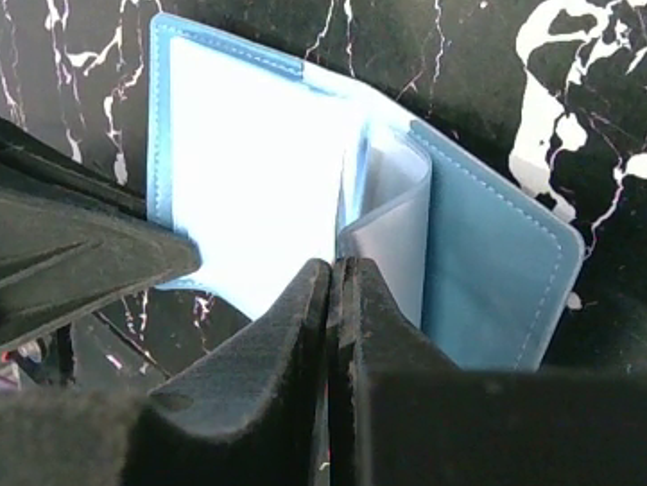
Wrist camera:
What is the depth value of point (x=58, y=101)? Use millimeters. roughly 303 mm
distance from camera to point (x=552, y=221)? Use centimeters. roughly 15.8 cm
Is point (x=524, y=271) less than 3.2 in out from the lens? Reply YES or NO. NO
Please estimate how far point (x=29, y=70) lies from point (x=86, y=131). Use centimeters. roughly 4.3 cm
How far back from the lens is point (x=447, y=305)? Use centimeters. roughly 18.7 cm
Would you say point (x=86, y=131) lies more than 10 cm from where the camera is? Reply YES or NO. YES
